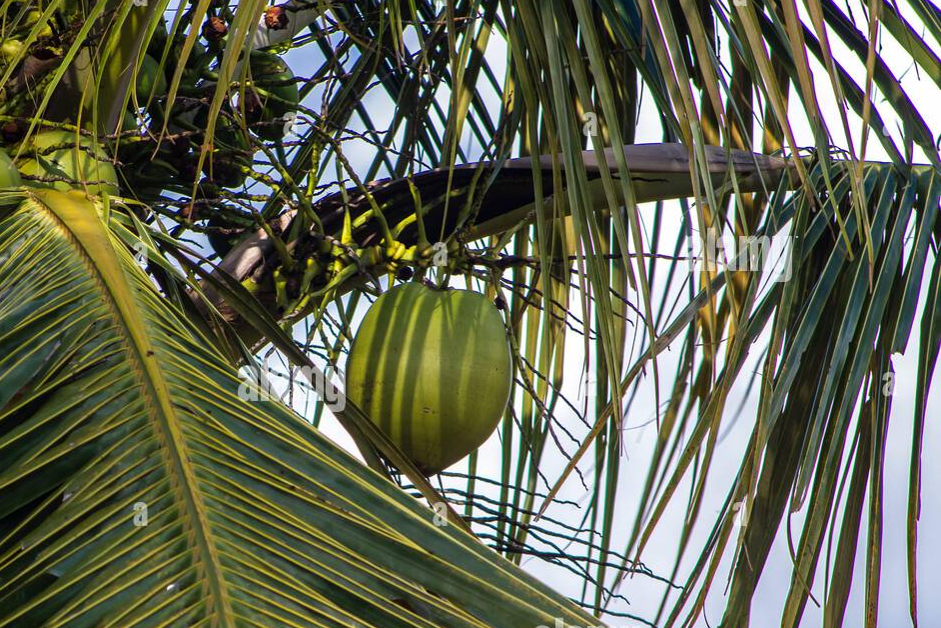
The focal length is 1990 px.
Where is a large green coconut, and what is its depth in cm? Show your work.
Location: (431, 372)
Opposite edges: (416, 283), (448, 467)
Apparent span = √((448 - 416)² + (467 - 283)²) = 187 px
Real span ≈ 25.7 cm
Depth = focal length × real span / apparent span = 1990 × 25.7 / 187 = 273.5 cm
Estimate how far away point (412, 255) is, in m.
2.987
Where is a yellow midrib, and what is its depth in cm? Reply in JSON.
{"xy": [169, 435], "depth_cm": 220.7}
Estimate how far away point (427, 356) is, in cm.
273.5
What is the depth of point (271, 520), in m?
2.152
